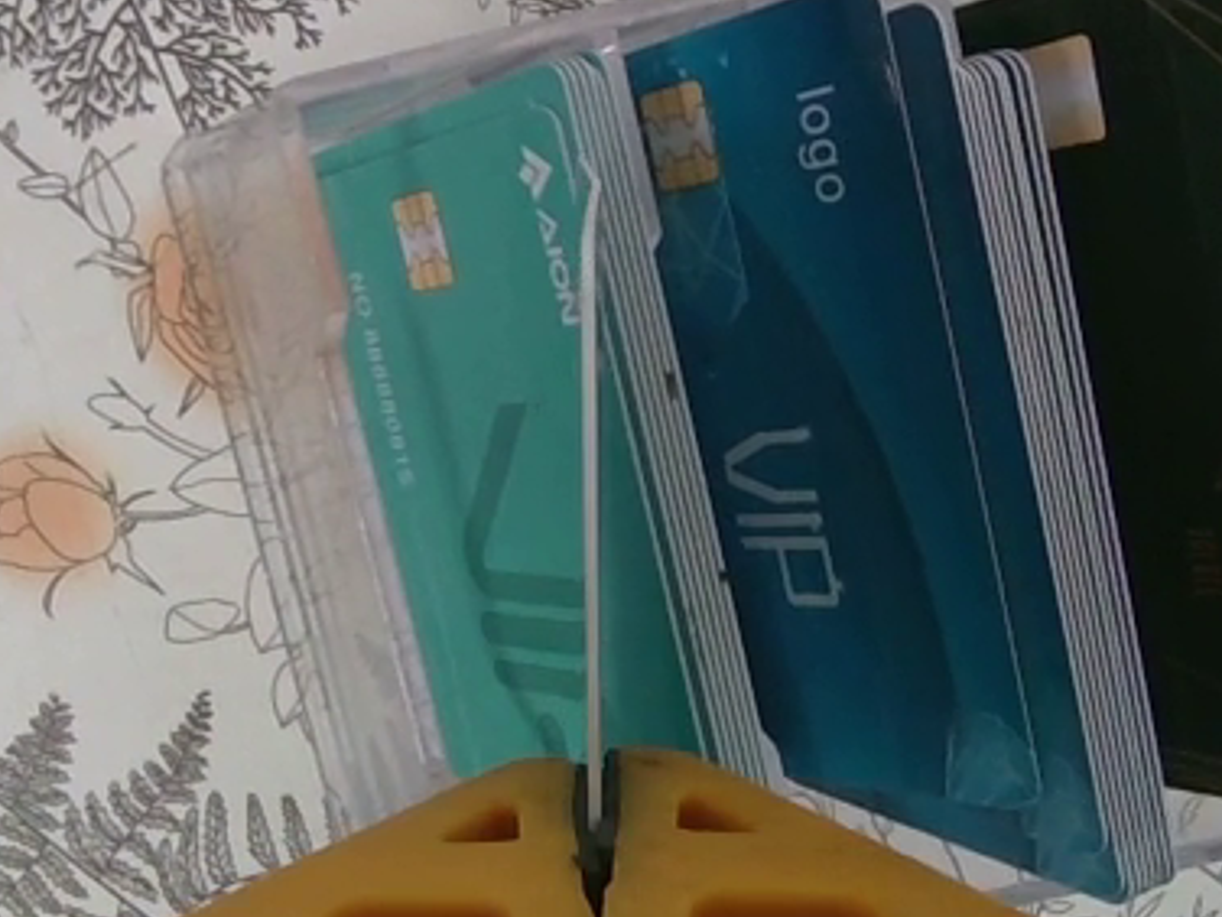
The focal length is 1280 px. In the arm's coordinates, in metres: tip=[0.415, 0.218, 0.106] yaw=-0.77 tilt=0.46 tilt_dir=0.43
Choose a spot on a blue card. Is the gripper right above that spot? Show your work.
Blue card: pixel (801, 281)
Spot straight below the gripper: (514, 642)
Error right in the picture: about 0.027 m
Error up in the picture: about 0.041 m
Picture right, in the arm's axes = (cos(yaw), sin(yaw)) = (cos(-0.77), sin(-0.77)) = (0.718, -0.696)
Picture up, in the arm's axes = (-sin(yaw), cos(yaw)) = (0.696, 0.718)
Move = error right * picture right + error up * picture up = 0.027 * (0.718, -0.696) + 0.041 * (0.696, 0.718) = (0.048, 0.011) m
Target = tip + move = (0.415, 0.218) + (0.048, 0.011) = (0.463, 0.229) m
Distance to move = sqrt(0.048^2 + 0.011^2) = 0.049 m
Lined up (within 0.02 m)? 0.049 >= 0.02, so no
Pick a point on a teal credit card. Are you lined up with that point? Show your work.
Teal credit card: pixel (453, 206)
Spot straight below the gripper: (514, 642)
Error right in the picture: about -0.007 m
Error up in the picture: about 0.049 m
Picture right, in the arm's axes = (cos(yaw), sin(yaw)) = (cos(-0.77), sin(-0.77)) = (0.718, -0.696)
Picture up, in the arm's axes = (-sin(yaw), cos(yaw)) = (0.696, 0.718)
Move = error right * picture right + error up * picture up = -0.007 * (0.718, -0.696) + 0.049 * (0.696, 0.718) = (0.029, 0.040) m
Target = tip + move = (0.415, 0.218) + (0.029, 0.040) = (0.444, 0.258) m
Distance to move = sqrt(0.029^2 + 0.040^2) = 0.049 m
Lined up (within 0.02 m)? 0.049 >= 0.02, so no
